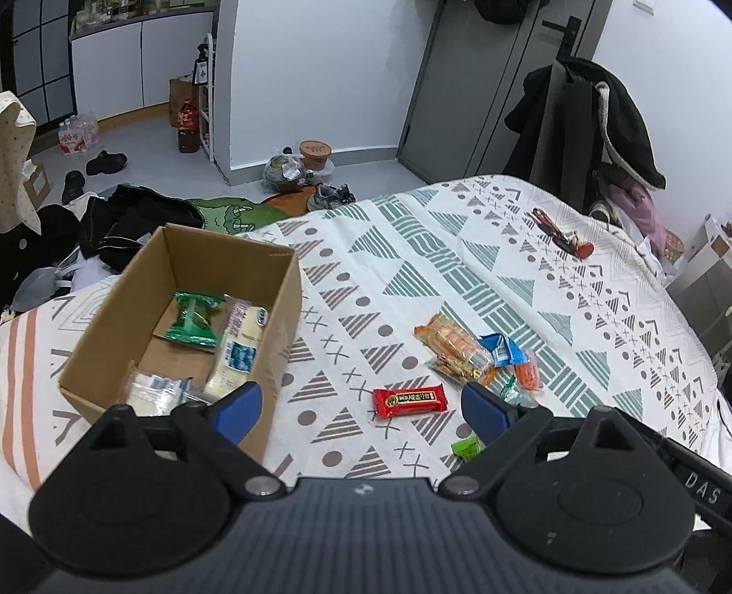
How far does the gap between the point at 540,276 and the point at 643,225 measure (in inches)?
20.55

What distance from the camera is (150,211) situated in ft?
2.733

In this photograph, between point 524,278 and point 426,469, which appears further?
point 524,278

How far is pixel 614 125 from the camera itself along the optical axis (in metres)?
0.605

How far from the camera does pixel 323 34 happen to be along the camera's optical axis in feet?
3.346

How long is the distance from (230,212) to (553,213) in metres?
1.083

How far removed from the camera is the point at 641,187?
636 millimetres

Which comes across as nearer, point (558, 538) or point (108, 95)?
point (558, 538)

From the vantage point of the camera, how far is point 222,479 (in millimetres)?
61

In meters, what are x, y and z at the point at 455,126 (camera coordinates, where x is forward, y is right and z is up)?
(1.384, 0.428, 0.825)

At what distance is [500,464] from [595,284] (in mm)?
612

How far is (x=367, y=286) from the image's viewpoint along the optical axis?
422 mm

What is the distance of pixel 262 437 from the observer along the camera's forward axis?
0.250 meters

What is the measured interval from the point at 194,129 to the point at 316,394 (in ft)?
5.280

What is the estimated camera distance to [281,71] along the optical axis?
1065mm

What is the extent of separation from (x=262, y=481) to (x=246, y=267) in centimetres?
29.6

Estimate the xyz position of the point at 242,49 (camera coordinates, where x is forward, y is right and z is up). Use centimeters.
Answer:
(90.8, -43.3, 91.8)

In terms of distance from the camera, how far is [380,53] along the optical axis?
121.2cm

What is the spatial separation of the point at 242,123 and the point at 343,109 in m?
0.470

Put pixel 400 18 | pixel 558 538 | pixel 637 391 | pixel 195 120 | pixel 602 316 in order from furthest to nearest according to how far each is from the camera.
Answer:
pixel 195 120, pixel 400 18, pixel 602 316, pixel 637 391, pixel 558 538

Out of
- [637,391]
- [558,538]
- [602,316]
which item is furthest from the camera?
[602,316]

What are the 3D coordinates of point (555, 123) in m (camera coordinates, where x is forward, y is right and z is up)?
(0.676, 0.492, 0.464)

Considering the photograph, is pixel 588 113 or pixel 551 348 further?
pixel 588 113
